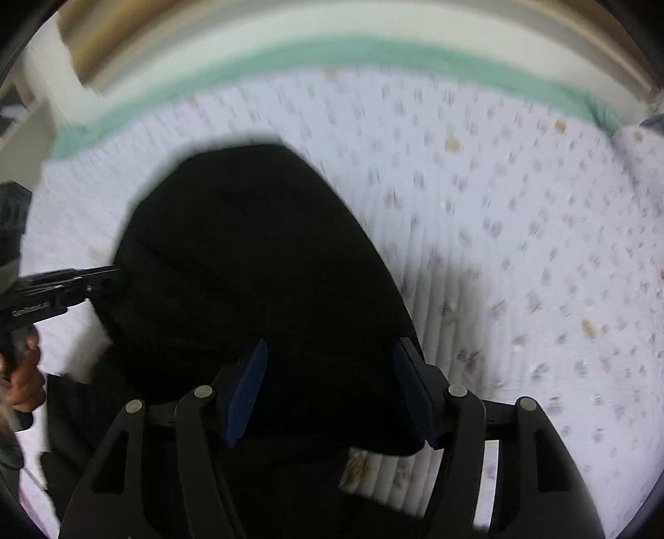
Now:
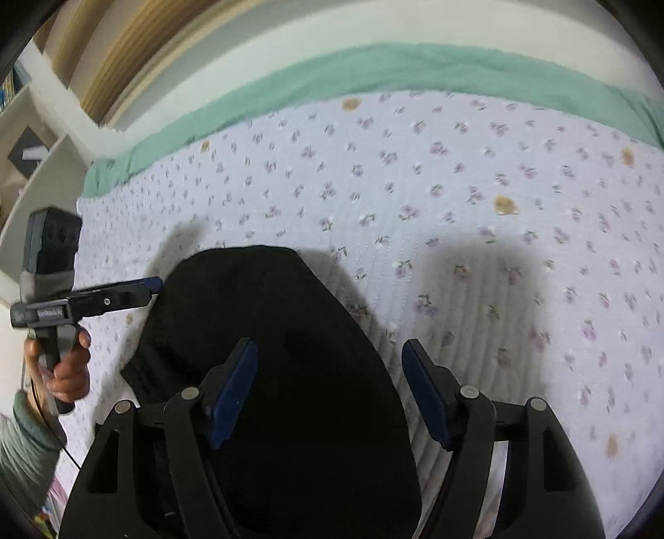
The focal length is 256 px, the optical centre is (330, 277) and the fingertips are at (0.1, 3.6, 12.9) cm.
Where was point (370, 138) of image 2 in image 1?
[345, 98]
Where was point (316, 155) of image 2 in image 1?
[297, 108]
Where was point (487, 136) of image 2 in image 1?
[438, 103]
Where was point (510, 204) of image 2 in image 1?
[456, 144]
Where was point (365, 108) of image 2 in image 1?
[342, 76]
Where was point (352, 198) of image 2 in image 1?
[327, 140]
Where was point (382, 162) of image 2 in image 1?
[353, 115]
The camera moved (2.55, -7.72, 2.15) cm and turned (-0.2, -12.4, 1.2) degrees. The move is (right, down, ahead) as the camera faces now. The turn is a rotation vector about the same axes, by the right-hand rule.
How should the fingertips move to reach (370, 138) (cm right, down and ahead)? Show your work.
Match in image 1: (345, 98)
Lens distortion: too large to triangulate
Estimated depth ≈ 20.6 cm
Right of the camera ≈ 3.6 cm
Down from the camera ≈ -12.7 cm
Offset = (right, down, depth) − fingertips = (3.6, -12.7, 20.6) − (0.1, 3.6, 12.9) = (3.5, -16.3, 7.7) cm
Between the fingers? no
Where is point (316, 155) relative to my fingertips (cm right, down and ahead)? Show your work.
Match in image 1: (297, 108)
Lens distortion: too large to triangulate
Estimated depth ≈ 22.3 cm
Right of the camera ≈ -1.4 cm
Down from the camera ≈ -11.7 cm
Offset = (right, down, depth) − fingertips = (-1.4, -11.7, 22.3) − (0.1, 3.6, 12.9) = (-1.5, -15.3, 9.4) cm
Between the fingers? no
